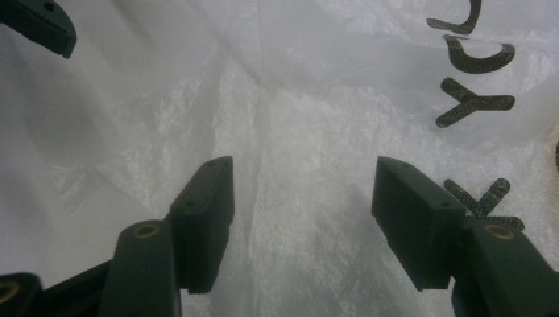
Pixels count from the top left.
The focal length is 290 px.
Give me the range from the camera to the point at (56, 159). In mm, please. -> Its depth is about 125 mm.
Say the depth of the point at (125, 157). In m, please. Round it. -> I'd say 0.13 m.
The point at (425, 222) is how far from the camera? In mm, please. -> It's 71 mm away.
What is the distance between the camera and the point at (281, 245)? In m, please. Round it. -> That's 0.11 m.
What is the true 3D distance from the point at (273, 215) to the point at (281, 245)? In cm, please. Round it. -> I get 1 cm.
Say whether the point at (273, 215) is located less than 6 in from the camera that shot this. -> yep
